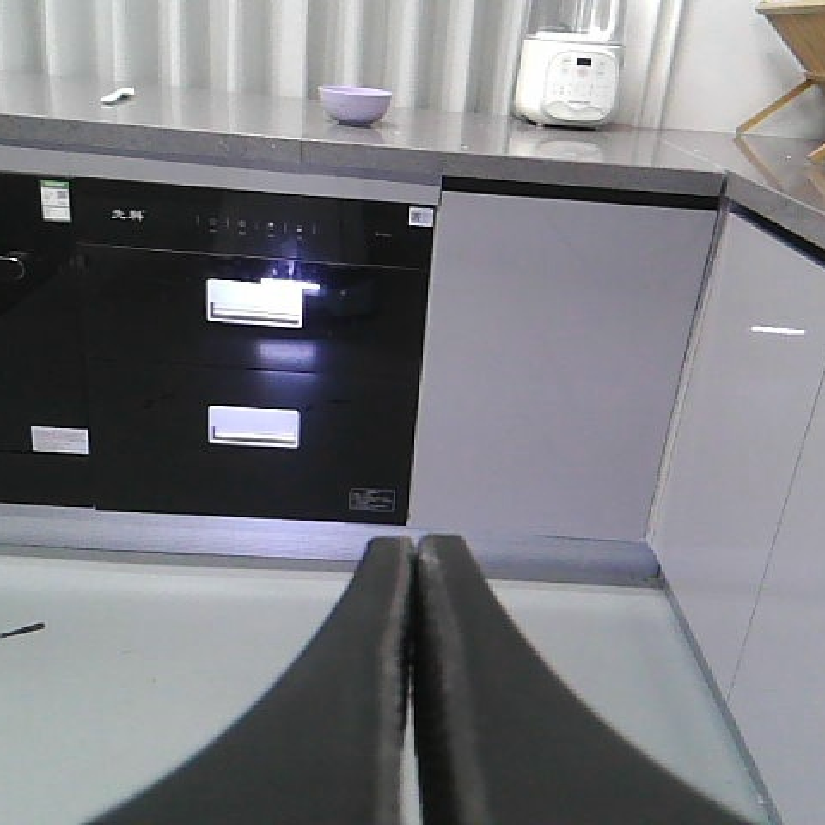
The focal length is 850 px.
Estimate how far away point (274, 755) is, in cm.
6.8
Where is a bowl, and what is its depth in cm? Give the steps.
Position in the image: (353, 103)
Edges: (323, 105), (387, 105)
Apparent span = 387 − 323 = 64 px
True span ≈ 11.3 cm
Distance = focal length × true span ÷ apparent span = 850 × 11.3 ÷ 64 = 150.1 cm
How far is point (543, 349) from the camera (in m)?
1.51
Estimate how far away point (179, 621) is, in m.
1.51
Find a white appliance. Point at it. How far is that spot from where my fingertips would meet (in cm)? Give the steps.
Where the fingertips would meet: at (419, 600), depth ≈ 12.0 cm
White appliance: at (569, 64), depth ≈ 171.2 cm
Forward = object depth − fingertip depth = 171.2 − 12.0 = 159.2 cm
Right of the fingertips ≈ 30.0 cm
Down from the fingertips ≈ -67.4 cm
Distance = √(forward² + right² + down²) = √(159.2² + 30.0² + (-67.4)²) = 175.5 cm
